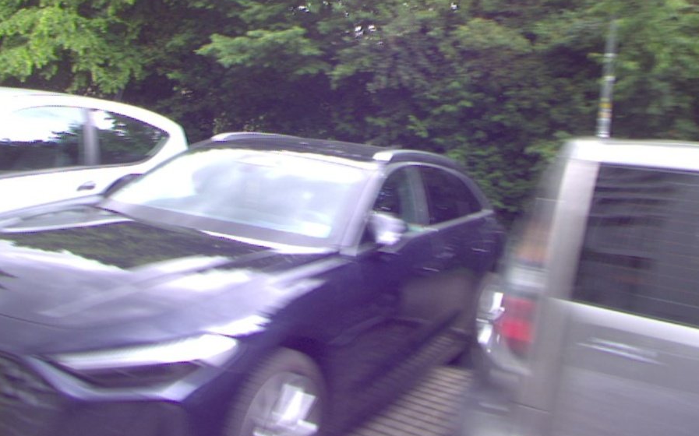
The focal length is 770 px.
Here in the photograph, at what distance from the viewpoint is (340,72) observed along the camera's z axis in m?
10.8

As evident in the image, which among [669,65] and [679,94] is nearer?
[669,65]

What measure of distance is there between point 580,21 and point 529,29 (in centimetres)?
69

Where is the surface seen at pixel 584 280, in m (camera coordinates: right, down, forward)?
(0.66, 0.17, 2.17)

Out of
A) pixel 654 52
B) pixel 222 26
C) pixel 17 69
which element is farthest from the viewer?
pixel 222 26

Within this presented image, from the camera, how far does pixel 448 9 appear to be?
11.0 meters

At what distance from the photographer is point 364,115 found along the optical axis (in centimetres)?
1270

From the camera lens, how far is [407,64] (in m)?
11.1

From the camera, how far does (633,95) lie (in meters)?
9.01

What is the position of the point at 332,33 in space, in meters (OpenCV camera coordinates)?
(-0.28, -2.84, 12.12)

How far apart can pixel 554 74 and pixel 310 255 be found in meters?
7.62

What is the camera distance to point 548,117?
33.2ft

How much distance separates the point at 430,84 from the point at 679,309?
8991 mm

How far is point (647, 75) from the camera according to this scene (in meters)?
8.94

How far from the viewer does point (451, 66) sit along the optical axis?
10.6 m

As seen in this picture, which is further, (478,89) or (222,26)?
(222,26)

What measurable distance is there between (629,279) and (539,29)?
26.9ft

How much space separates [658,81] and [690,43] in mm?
520

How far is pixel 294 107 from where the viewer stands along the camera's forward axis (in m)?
14.5

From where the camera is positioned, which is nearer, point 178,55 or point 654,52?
point 654,52

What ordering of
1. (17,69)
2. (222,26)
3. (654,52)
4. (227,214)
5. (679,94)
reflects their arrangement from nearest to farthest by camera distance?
1. (227,214)
2. (654,52)
3. (679,94)
4. (17,69)
5. (222,26)

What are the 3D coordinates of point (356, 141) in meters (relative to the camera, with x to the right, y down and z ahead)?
(0.11, -1.20, 12.42)

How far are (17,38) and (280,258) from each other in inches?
477
